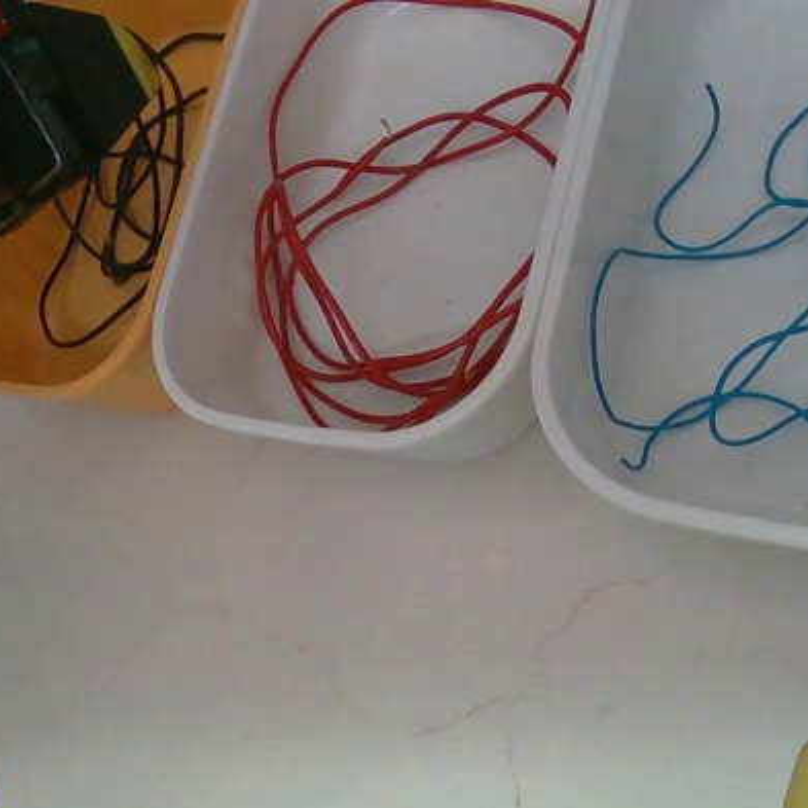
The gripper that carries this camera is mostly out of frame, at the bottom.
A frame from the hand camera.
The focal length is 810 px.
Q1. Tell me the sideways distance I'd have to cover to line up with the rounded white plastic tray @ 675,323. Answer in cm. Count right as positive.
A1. 10.4

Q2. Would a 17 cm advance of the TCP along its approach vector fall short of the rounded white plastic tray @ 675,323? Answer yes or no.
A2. Yes.

